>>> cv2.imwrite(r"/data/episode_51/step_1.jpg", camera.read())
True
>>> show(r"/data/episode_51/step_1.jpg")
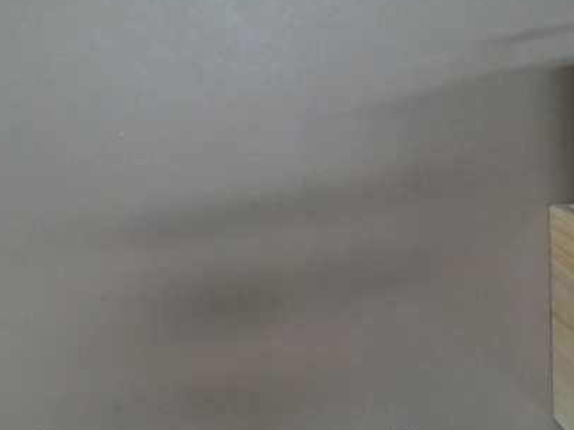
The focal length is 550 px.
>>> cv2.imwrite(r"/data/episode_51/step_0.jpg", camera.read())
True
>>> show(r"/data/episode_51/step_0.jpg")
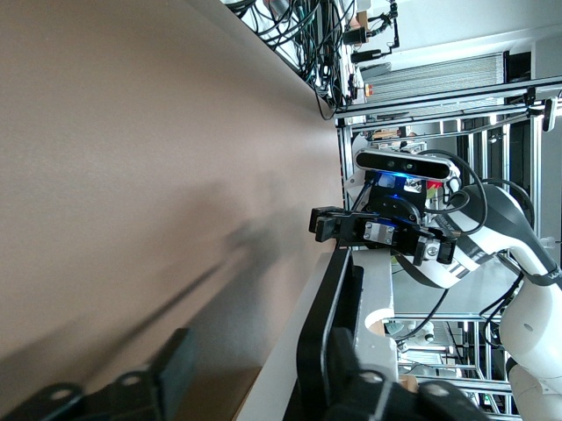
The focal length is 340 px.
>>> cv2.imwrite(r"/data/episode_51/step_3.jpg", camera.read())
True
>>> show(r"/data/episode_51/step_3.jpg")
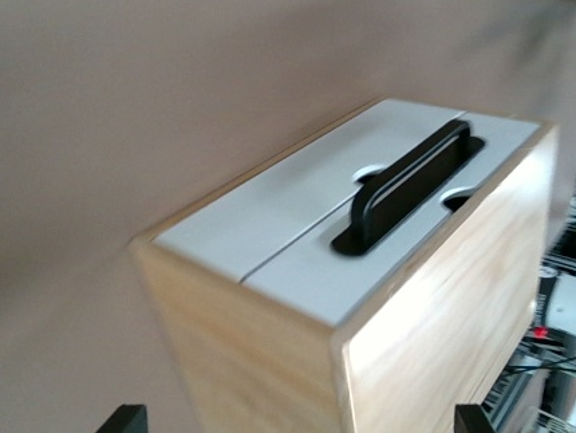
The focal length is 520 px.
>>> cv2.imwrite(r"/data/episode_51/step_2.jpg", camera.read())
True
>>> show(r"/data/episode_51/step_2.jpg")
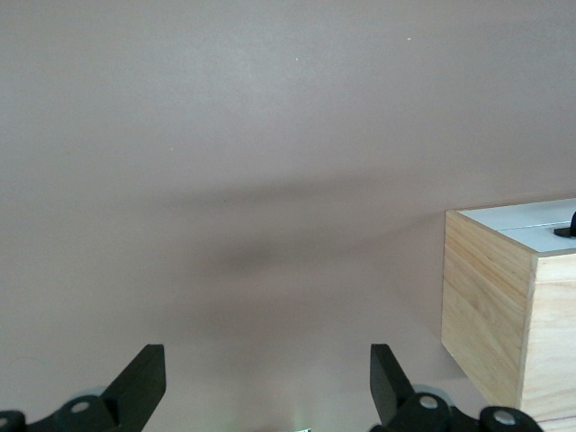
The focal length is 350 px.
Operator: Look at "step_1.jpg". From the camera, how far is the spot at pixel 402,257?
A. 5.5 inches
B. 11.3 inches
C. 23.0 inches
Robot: C.
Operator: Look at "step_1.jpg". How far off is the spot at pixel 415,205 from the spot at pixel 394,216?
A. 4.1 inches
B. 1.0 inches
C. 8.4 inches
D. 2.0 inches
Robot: B.
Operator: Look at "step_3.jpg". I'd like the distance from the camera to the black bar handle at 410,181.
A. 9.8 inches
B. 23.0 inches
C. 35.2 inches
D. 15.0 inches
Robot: D.
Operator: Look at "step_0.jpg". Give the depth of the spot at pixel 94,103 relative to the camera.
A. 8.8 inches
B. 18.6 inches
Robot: A.
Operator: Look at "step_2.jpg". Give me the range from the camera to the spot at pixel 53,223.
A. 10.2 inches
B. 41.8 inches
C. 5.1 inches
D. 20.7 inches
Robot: D.
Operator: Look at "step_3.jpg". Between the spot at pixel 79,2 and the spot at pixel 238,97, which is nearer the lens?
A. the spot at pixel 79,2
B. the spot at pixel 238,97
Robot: A.
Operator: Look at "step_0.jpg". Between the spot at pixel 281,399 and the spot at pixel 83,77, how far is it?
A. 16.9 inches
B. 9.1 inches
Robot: B.
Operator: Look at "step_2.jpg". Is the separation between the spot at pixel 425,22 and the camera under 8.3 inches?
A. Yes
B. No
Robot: B.
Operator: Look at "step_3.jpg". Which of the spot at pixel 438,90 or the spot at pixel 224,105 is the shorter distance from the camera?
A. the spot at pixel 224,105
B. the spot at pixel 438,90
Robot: A.
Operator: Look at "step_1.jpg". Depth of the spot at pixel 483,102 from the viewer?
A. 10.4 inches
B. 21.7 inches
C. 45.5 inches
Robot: B.
